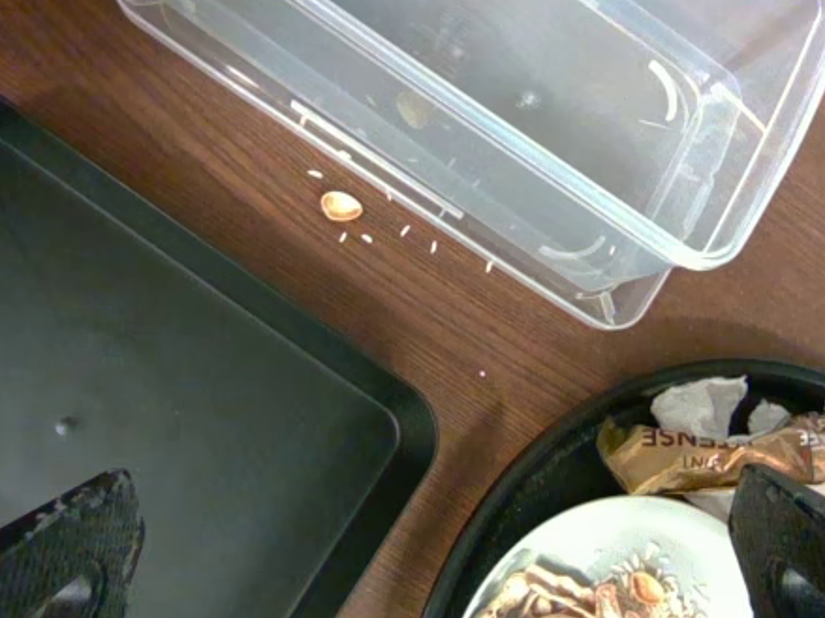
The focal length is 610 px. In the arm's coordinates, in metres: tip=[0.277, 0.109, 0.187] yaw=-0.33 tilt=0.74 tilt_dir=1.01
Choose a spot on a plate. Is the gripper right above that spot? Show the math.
Plate: at (617, 536)
Where the gripper would land: (348, 465)
Offset right in the image ≈ 0.127 m
Offset up in the image ≈ -0.032 m
Image right, in the arm's axes = (cos(yaw), sin(yaw)) = (cos(-0.33), sin(-0.33)) = (0.946, -0.324)
Image up, in the arm's axes = (-sin(yaw), cos(yaw)) = (0.324, 0.946)
Move = offset right * image right + offset up * image up = 0.127 * (0.946, -0.324) + (-0.032) * (0.324, 0.946) = (0.110, -0.071) m
Target = tip + move = (0.277, 0.109) + (0.110, -0.071) = (0.387, 0.038) m
Length of the move = sqrt(0.110^2 + (-0.071)^2) = 0.131 m
Lined up (within 0.02 m)? 0.131 >= 0.02, so no
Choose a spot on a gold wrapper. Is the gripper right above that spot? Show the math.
Gold wrapper: at (658, 461)
Where the gripper would land: (348, 465)
Offset right in the image ≈ 0.136 m
Offset up in the image ≈ 0.003 m
Image right, in the arm's axes = (cos(yaw), sin(yaw)) = (cos(-0.33), sin(-0.33)) = (0.946, -0.324)
Image up, in the arm's axes = (-sin(yaw), cos(yaw)) = (0.324, 0.946)
Move = offset right * image right + offset up * image up = 0.136 * (0.946, -0.324) + 0.003 * (0.324, 0.946) = (0.130, -0.041) m
Target = tip + move = (0.277, 0.109) + (0.130, -0.041) = (0.407, 0.068) m
Length of the move = sqrt(0.130^2 + (-0.041)^2) = 0.136 m
Lined up (within 0.02 m)? 0.136 >= 0.02, so no
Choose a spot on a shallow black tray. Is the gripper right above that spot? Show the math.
Shallow black tray: at (559, 478)
Where the gripper would land: (348, 465)
Offset right in the image ≈ 0.103 m
Offset up in the image ≈ -0.006 m
Image right, in the arm's axes = (cos(yaw), sin(yaw)) = (cos(-0.33), sin(-0.33)) = (0.946, -0.324)
Image up, in the arm's axes = (-sin(yaw), cos(yaw)) = (0.324, 0.946)
Move = offset right * image right + offset up * image up = 0.103 * (0.946, -0.324) + (-0.006) * (0.324, 0.946) = (0.095, -0.039) m
Target = tip + move = (0.277, 0.109) + (0.095, -0.039) = (0.372, 0.070) m
Length of the move = sqrt(0.095^2 + (-0.039)^2) = 0.103 m
Lined up (within 0.02 m)? 0.103 >= 0.02, so no
